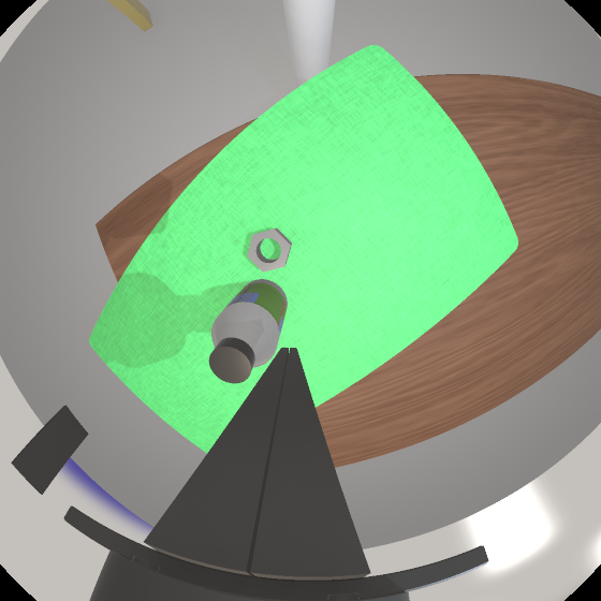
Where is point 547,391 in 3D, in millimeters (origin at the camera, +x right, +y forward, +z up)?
(2170, 1299, -796)

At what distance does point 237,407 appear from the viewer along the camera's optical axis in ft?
1.08

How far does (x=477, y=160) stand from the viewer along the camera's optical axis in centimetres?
20.7

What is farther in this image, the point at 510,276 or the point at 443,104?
the point at 510,276

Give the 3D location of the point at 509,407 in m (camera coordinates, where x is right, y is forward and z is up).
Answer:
(1.638, 1.338, -0.838)

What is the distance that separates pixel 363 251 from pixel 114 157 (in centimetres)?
142.8

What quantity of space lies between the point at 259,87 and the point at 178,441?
228.1 cm

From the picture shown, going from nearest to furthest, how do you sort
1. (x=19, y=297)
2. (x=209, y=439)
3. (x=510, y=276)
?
(x=510, y=276)
(x=209, y=439)
(x=19, y=297)

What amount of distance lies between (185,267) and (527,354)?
53.2 cm

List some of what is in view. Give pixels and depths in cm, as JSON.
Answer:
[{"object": "bottle", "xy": [248, 331], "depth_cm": 17.4}, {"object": "nut", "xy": [263, 260], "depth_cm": 24.6}]

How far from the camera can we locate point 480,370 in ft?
0.98

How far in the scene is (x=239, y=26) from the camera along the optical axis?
0.66 m

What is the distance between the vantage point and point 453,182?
22.0cm

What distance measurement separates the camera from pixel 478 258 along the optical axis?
246 millimetres

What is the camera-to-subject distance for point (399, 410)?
323 mm

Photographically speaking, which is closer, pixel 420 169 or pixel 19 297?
pixel 420 169

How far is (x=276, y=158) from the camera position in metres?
0.22

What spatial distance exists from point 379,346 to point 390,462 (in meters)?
1.78
